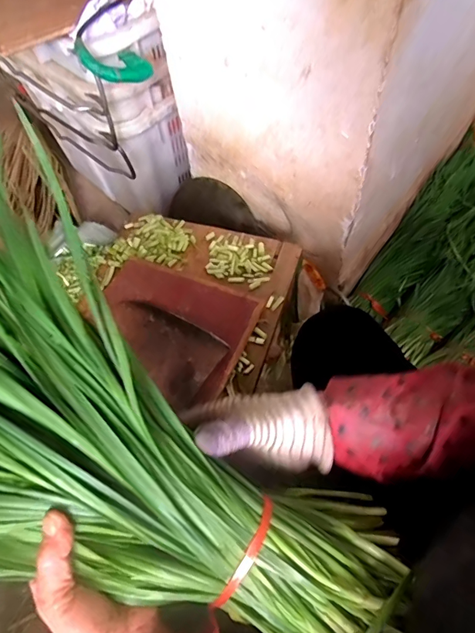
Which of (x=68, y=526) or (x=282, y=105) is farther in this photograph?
(x=282, y=105)

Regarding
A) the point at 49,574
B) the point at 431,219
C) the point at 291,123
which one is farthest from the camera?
the point at 431,219

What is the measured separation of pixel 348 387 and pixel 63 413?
224 millimetres

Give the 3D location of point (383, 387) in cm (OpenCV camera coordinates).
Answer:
(12.0, 5.8, 36.2)

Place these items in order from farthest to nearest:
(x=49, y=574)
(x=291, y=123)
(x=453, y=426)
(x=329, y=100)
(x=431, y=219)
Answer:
(x=431, y=219) > (x=291, y=123) > (x=329, y=100) > (x=453, y=426) > (x=49, y=574)

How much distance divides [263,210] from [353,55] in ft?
1.197

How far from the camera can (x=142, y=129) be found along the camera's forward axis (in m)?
0.815

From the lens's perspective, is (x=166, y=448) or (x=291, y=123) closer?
(x=166, y=448)

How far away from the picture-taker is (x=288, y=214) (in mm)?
803

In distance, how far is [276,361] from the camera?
765mm

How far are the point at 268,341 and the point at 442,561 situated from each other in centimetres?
40.0

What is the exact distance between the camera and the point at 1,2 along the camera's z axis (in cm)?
68.3

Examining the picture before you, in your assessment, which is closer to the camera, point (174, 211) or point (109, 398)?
point (109, 398)

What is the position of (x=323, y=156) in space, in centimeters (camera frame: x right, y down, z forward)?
(12.7, -23.7, 65.0)

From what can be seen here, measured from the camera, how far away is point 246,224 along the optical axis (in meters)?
0.851

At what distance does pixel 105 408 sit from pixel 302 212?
1.879 ft

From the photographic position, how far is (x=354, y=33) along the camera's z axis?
1.602ft

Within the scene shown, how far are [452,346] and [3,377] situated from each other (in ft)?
2.591

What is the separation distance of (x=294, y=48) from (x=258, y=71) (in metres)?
0.072

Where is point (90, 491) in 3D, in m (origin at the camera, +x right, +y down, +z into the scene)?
(-0.096, 0.115, 0.288)

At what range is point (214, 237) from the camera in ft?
2.490

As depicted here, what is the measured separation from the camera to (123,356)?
304 mm

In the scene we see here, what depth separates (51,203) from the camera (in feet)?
3.331
